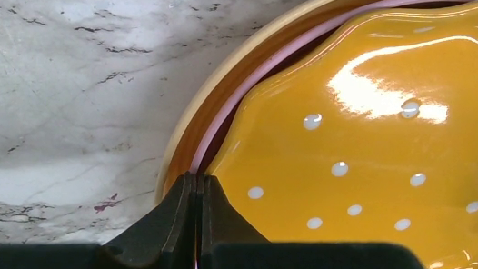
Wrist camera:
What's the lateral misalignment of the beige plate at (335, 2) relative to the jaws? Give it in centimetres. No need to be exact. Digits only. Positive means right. 5
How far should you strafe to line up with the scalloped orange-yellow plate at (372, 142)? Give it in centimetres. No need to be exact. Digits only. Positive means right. 8
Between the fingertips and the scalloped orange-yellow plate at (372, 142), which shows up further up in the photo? the scalloped orange-yellow plate at (372, 142)
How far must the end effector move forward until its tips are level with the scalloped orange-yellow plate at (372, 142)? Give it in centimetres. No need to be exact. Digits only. 2
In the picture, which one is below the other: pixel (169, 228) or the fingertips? pixel (169, 228)
